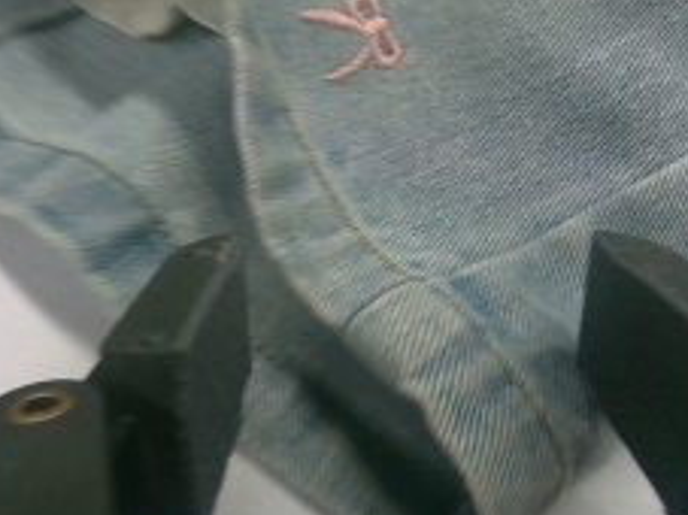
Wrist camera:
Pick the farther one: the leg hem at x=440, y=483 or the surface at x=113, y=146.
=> surface at x=113, y=146
